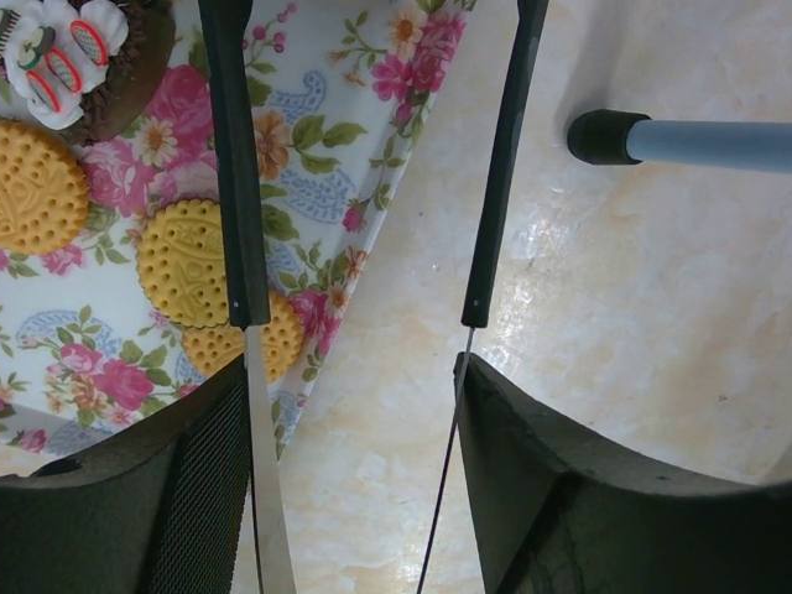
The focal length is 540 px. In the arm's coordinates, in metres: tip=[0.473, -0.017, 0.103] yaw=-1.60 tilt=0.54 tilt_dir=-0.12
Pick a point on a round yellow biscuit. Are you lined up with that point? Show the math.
Round yellow biscuit: at (15, 173)
Spot straight below the gripper: (349, 293)
Offset right in the image ≈ -0.118 m
Offset up in the image ≈ 0.047 m
Image right, in the arm's axes = (cos(yaw), sin(yaw)) = (cos(-1.60), sin(-1.60)) = (-0.029, -1.000)
Image up, in the arm's axes = (-sin(yaw), cos(yaw)) = (1.000, -0.029)
Move = offset right * image right + offset up * image up = -0.118 * (-0.029, -1.000) + 0.047 * (1.000, -0.029) = (0.050, 0.117) m
New position = tip + move = (0.473, -0.017) + (0.050, 0.117) = (0.523, 0.100) m
Distance to move = sqrt(0.050^2 + 0.117^2) = 0.127 m
Lined up (within 0.02 m)? 0.127 >= 0.02, so no
